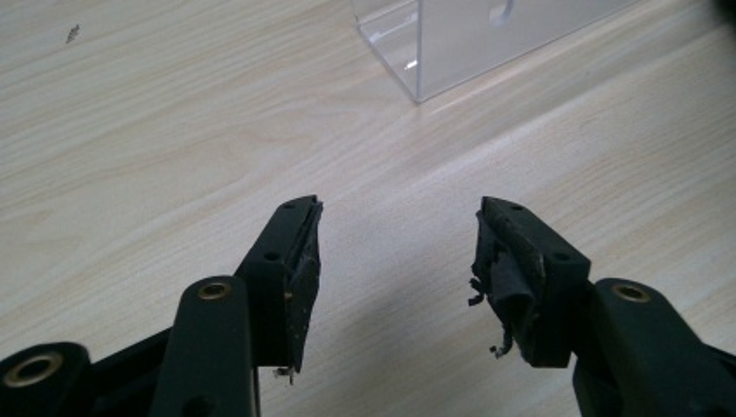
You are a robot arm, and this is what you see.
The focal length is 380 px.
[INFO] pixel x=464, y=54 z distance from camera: 19.1 cm
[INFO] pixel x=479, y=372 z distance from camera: 14.3 cm
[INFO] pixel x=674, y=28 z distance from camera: 20.4 cm
